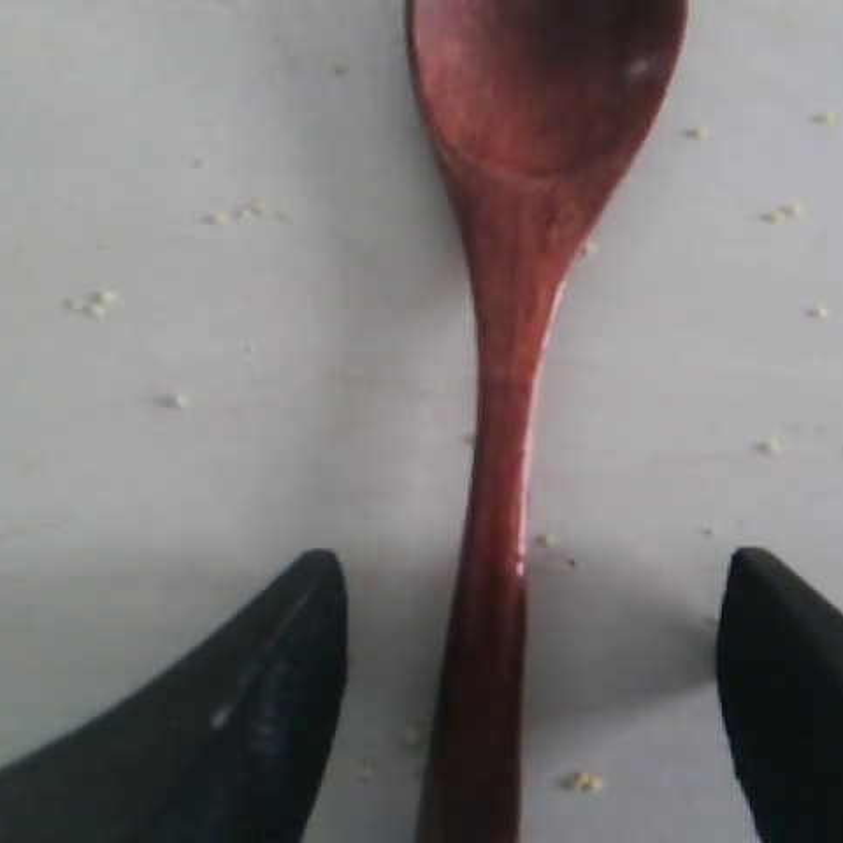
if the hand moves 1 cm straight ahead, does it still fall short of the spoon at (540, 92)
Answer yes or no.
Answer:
Yes
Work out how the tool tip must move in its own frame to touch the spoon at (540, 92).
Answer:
0.1 cm right, 6.8 cm up, 2.6 cm forward
